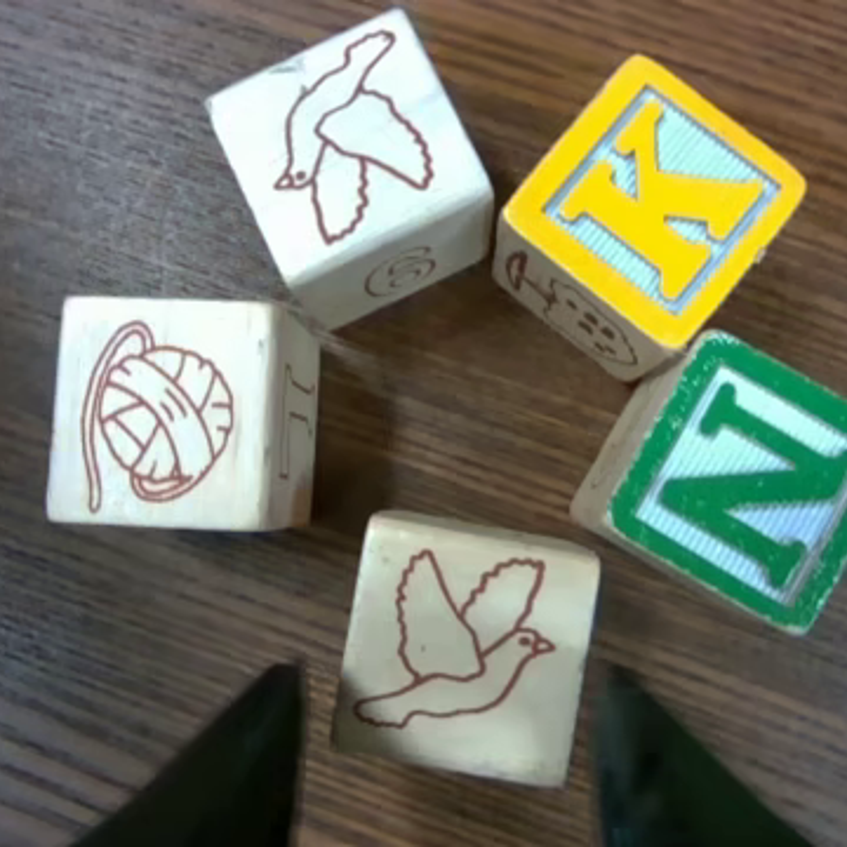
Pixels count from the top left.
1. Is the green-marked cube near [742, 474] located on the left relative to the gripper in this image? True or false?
False
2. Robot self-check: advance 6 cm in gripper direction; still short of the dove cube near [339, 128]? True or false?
False
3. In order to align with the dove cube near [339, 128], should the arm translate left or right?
Left
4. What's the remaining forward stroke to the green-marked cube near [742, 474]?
1.3 cm
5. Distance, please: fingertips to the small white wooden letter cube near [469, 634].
0.9 cm
